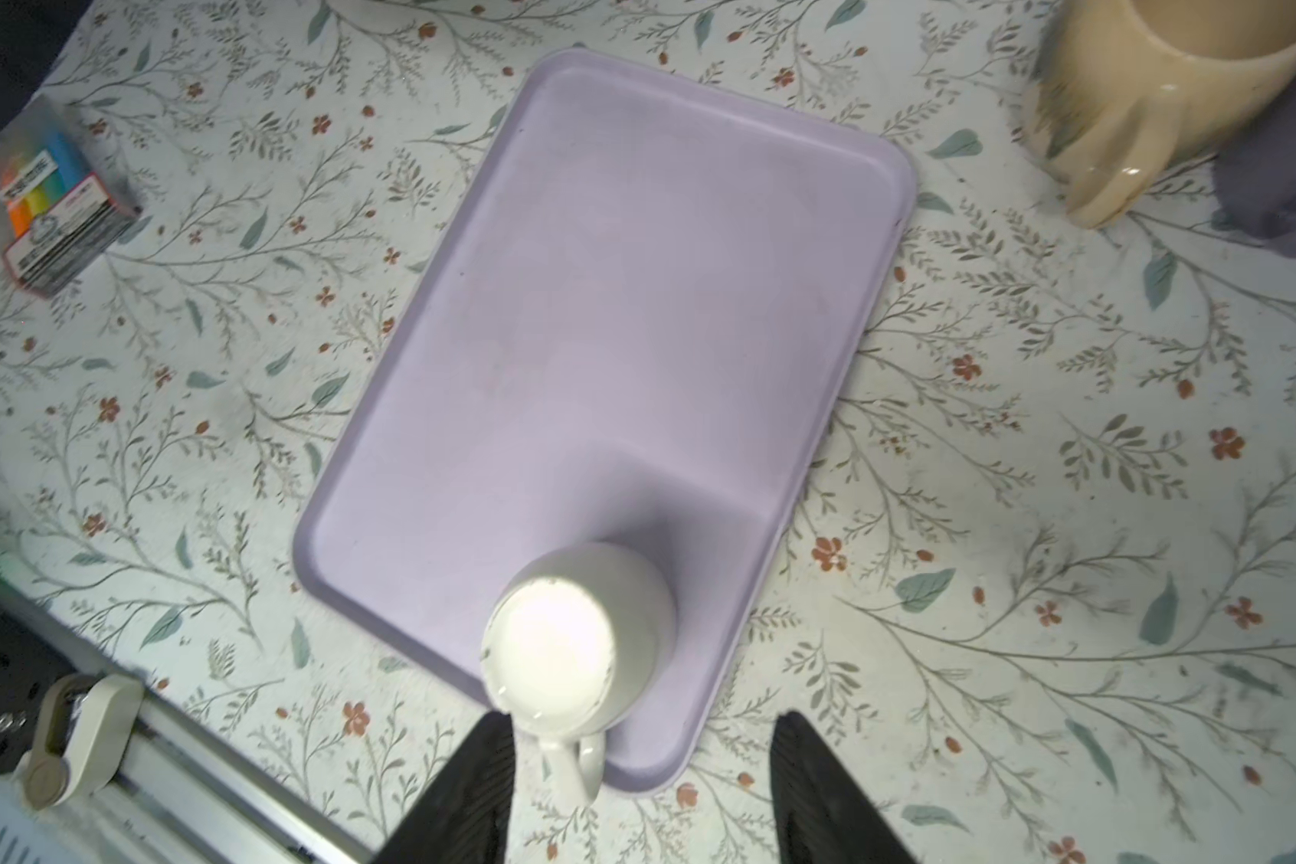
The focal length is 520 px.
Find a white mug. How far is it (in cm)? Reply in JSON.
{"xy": [580, 626], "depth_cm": 19.2}
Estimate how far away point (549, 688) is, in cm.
19.0
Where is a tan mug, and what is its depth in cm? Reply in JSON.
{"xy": [1157, 71], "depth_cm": 22.3}
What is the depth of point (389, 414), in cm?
33.6
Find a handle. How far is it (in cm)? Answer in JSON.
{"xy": [1122, 152], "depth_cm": 23.2}
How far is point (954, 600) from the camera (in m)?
0.270
